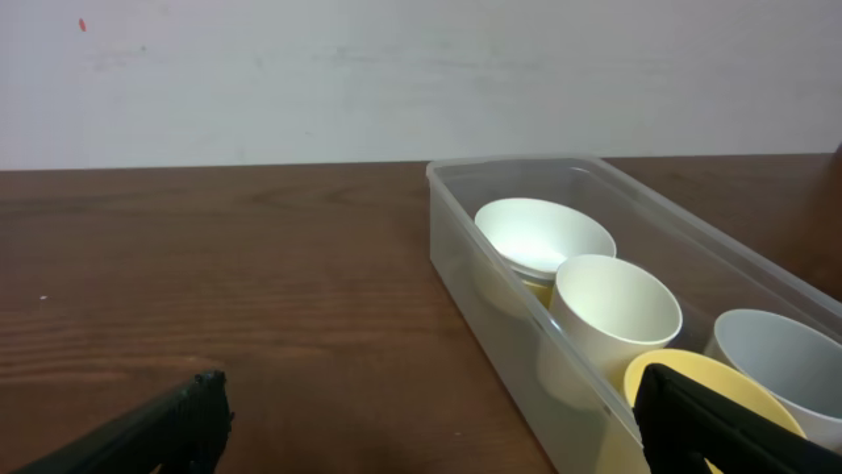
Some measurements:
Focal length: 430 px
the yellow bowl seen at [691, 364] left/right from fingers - Right by 13.6 cm
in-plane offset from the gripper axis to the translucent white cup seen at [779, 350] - Right by 21.4 cm, down by 10.0 cm
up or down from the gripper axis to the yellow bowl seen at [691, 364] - Down
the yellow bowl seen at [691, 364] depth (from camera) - 21.5 cm
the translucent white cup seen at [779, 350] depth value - 25.4 cm
